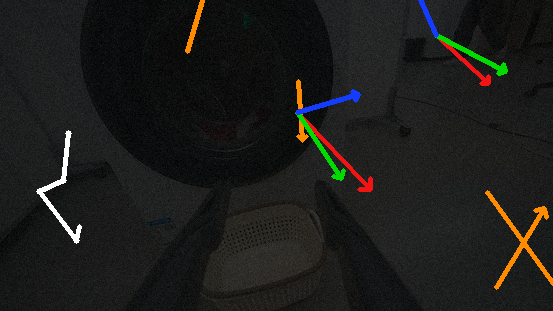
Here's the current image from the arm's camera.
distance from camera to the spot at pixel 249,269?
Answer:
570 millimeters
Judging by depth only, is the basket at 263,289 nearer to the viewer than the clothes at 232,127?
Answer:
yes
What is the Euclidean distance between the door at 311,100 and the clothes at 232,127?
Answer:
214 millimeters
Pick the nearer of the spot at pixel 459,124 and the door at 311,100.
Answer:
the door at 311,100
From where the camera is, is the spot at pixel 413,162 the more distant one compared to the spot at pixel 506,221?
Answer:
yes
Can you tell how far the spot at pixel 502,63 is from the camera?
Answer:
2330 millimeters
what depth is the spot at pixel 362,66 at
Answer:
1038 millimeters
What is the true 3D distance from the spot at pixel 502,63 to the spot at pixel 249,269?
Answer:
3603 millimeters
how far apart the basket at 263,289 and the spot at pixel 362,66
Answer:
1077 millimeters
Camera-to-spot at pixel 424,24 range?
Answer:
2637 millimeters
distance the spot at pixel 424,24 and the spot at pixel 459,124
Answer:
2371 millimeters
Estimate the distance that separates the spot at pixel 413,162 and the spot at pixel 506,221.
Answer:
371 millimeters
